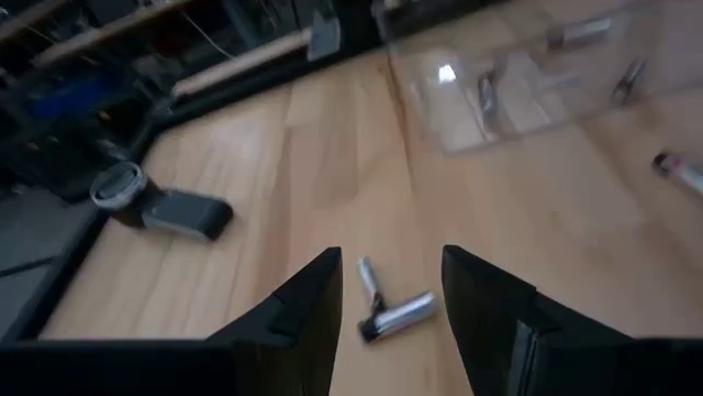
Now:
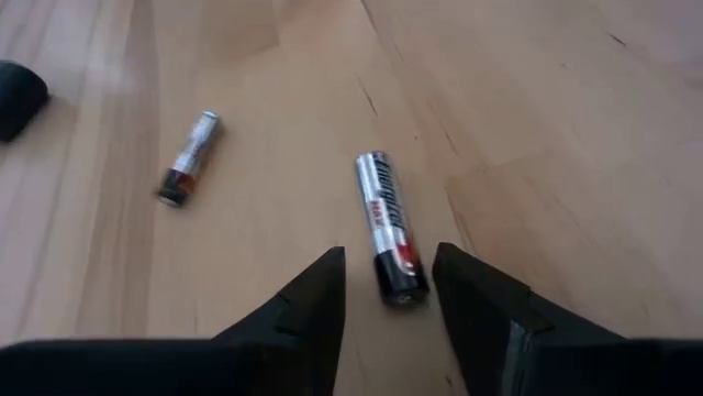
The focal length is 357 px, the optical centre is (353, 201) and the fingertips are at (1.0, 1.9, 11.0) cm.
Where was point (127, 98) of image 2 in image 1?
[273, 221]
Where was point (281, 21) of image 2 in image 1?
[361, 179]
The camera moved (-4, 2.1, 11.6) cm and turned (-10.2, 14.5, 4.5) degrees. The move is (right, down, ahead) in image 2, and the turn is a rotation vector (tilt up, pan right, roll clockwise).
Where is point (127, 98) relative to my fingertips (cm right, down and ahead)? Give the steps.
Match in image 1: (273, 221)
Lens distortion: small
Corrected for the turn = (273, 221) rotated by (10.2, -14.5, -4.5) degrees = (169, 166)
Parallax in y = 166 - 98 = 68 px
Pixels from centre = 166 - 201 = -35 px
Depth = (focal length * move down - pixels from centre * move ahead) / parallax = (357 * 2.1 - (-35) * 11.6) / 68 = (749.7 - (-406)) / 68 = 1155.7 / 68 = 17.0 cm
Right of the camera ≈ -10.9 cm
Down from the camera ≈ -5.0 cm
From the fingertips = (right, down, depth) - fingertips = (-10.9, -5.0, 17.0) - (1.0, 1.9, 11.0) = (-11.9, -6.9, 6.0) cm
Between the fingers? no
